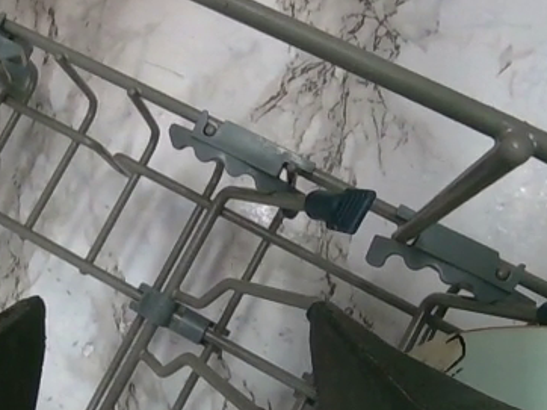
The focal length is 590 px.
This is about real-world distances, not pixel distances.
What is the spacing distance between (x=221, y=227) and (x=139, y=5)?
0.119 meters

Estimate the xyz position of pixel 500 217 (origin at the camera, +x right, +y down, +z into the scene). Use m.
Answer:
(0.097, 0.006, 0.267)

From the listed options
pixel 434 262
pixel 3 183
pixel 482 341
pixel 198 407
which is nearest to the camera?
pixel 482 341

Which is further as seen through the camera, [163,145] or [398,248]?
[163,145]

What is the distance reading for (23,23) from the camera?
290 millimetres

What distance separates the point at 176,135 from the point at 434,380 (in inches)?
4.73

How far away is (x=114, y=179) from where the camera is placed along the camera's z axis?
0.894 feet

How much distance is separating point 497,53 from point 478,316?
0.119 meters

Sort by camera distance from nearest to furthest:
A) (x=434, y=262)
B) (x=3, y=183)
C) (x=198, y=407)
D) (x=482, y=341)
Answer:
(x=482, y=341)
(x=434, y=262)
(x=198, y=407)
(x=3, y=183)

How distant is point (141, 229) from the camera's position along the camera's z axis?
26.7 centimetres

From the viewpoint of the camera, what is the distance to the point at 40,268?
26.4 cm

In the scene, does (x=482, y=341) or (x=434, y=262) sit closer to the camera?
(x=482, y=341)

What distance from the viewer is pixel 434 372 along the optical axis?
99 mm

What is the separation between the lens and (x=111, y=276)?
24.5 centimetres

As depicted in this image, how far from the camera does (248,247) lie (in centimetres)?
26.5

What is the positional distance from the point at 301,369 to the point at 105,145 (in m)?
0.136

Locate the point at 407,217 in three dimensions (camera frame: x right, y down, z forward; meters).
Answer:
(0.039, 0.004, 0.180)

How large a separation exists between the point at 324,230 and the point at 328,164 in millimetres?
30

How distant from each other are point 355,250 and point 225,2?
16.8cm

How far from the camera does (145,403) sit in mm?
250

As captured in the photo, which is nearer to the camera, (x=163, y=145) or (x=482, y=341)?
(x=482, y=341)

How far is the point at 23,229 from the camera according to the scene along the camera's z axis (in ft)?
0.796

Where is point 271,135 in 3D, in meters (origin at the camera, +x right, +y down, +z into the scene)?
(-0.002, -0.032, 0.276)
